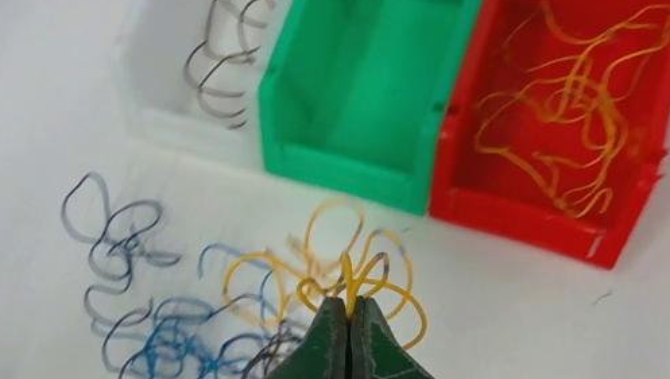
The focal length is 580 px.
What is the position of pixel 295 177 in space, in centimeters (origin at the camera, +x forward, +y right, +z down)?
(41.5, -2.7, -0.8)

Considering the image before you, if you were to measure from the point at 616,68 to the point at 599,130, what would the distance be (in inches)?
1.68

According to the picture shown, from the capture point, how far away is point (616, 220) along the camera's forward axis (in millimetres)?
329

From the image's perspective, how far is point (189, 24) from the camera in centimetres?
48.5

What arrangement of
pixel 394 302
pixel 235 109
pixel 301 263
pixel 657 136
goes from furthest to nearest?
1. pixel 235 109
2. pixel 301 263
3. pixel 394 302
4. pixel 657 136

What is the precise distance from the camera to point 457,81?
13.83 inches

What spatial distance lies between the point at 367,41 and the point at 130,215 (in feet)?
0.768

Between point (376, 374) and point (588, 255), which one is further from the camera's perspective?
point (588, 255)

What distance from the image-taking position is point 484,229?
36.9 cm

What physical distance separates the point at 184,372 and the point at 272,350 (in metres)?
0.072

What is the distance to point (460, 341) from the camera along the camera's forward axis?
382mm

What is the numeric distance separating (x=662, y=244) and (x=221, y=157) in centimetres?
31.0

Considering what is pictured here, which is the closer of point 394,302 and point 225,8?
point 394,302

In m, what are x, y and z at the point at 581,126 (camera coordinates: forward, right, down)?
(0.398, 0.169, -0.043)

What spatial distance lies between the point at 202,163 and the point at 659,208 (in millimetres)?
335

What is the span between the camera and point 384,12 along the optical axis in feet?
1.525

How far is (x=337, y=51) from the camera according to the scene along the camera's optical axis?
46.1cm

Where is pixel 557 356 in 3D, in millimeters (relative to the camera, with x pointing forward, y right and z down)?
(364, 144, 108)

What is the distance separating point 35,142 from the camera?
0.521m

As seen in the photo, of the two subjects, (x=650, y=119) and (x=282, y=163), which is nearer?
(x=650, y=119)

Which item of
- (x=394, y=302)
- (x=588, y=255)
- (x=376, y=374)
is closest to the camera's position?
(x=376, y=374)

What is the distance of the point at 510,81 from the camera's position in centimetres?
41.8

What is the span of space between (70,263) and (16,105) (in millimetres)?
163
